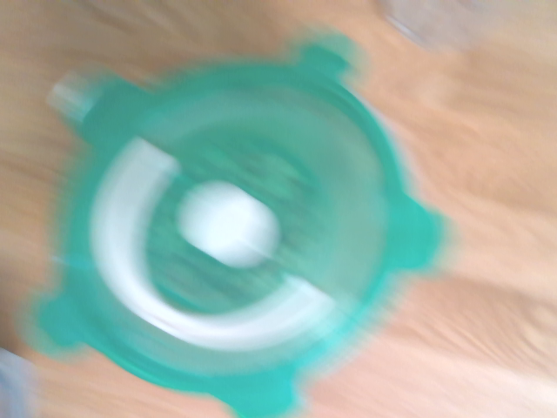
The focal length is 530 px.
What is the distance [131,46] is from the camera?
32.5 cm

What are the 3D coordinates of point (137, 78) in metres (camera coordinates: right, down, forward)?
(-0.087, -0.077, 0.325)

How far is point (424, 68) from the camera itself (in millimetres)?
323

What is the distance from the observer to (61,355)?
1.054ft

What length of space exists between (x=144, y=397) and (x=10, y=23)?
241 mm

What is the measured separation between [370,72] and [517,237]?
13.4 centimetres

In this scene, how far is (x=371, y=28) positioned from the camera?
323 millimetres

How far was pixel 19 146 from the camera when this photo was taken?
324mm

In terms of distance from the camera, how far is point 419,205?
32.2 centimetres

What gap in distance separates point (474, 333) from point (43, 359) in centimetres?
26.0

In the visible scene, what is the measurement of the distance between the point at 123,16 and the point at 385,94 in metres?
0.17

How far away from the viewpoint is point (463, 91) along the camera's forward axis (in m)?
0.32

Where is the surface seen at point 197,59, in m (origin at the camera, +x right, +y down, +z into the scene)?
(-0.050, -0.089, 0.325)

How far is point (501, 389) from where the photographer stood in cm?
32.3
